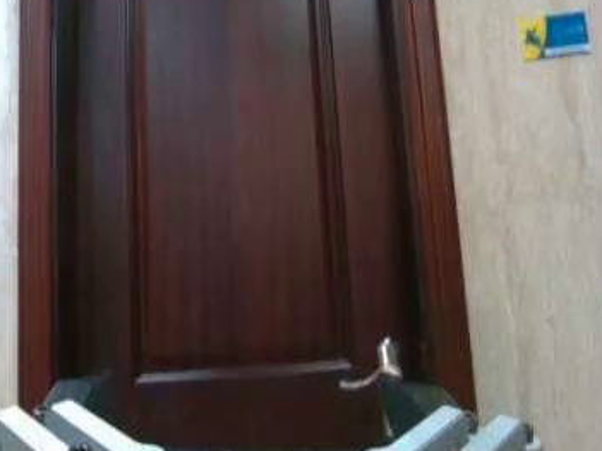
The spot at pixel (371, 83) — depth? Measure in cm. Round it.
about 120 cm
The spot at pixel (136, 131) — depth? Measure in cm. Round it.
about 116 cm
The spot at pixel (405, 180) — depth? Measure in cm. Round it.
about 112 cm
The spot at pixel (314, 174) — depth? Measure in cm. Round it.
about 117 cm
